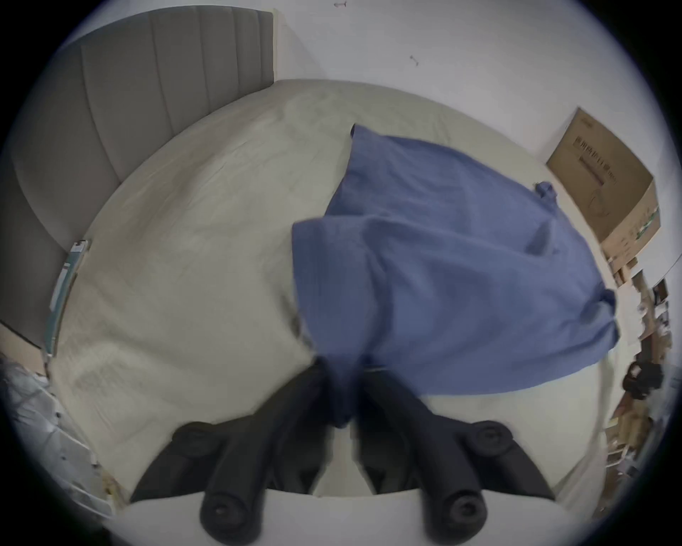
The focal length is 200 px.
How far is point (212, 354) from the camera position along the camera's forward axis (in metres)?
0.104

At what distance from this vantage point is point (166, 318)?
108mm

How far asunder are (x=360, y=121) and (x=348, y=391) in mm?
396

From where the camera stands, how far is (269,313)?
0.123 metres

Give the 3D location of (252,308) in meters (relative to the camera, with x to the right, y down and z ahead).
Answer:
(-0.058, 0.023, 0.124)

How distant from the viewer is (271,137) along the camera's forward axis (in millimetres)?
240

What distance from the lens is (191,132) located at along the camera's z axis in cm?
26.9

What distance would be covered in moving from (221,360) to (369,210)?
16.6cm

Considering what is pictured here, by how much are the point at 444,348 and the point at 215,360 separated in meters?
0.155

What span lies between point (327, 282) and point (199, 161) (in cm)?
25.4

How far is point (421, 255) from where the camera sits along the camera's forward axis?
0.158 meters

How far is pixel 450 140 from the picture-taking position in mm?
322

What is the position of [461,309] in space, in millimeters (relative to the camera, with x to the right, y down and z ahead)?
(95, 28, 141)

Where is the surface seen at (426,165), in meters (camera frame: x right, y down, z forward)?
(0.116, -0.148, 0.234)

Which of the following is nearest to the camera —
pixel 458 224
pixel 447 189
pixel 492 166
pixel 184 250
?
pixel 184 250

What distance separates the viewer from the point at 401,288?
141mm

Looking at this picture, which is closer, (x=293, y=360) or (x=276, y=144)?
(x=293, y=360)

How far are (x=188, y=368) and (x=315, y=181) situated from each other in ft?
0.644

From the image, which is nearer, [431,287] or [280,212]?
[431,287]

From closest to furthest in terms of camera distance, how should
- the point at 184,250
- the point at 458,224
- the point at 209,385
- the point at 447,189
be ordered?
1. the point at 209,385
2. the point at 184,250
3. the point at 458,224
4. the point at 447,189

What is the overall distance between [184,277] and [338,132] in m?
0.284

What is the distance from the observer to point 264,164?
203 mm

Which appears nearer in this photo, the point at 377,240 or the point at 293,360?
the point at 293,360
